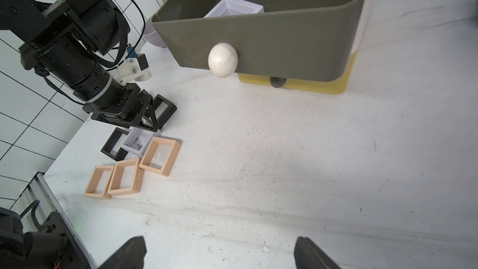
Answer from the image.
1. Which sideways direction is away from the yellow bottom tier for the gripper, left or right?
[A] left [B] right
[A]
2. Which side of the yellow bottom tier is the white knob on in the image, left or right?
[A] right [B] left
[B]
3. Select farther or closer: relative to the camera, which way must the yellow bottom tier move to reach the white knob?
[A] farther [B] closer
[B]
